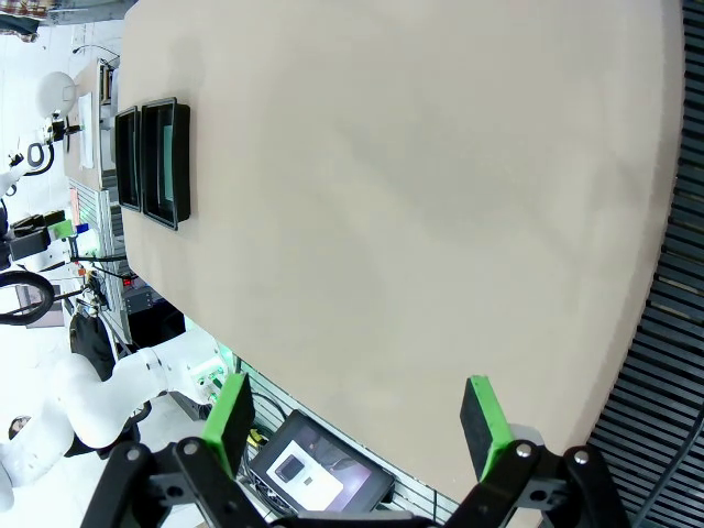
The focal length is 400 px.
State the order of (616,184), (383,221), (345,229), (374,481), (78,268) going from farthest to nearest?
(78,268), (374,481), (345,229), (383,221), (616,184)

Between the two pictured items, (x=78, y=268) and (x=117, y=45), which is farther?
(x=117, y=45)

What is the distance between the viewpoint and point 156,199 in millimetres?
606

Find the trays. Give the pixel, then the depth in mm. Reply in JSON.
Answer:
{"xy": [156, 156], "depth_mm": 584}

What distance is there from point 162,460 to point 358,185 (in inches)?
10.68

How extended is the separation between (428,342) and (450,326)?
0.088 ft

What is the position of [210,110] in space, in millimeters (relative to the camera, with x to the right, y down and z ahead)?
(-179, -210, 449)

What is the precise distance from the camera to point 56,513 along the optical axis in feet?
5.968

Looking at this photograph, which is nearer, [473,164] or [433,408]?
[473,164]

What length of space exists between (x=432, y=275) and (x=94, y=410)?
710 mm

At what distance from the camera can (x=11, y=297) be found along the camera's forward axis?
1.958m

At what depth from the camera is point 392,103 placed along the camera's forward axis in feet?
0.919

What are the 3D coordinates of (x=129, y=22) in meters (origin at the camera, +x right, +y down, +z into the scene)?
(-0.461, -0.526, 0.603)

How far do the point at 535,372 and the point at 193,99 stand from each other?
1.692 ft

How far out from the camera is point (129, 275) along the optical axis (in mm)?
1826

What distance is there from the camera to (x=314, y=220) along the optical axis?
14.53 inches

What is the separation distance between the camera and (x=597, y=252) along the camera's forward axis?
0.682 ft

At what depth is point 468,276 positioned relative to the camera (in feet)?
0.904
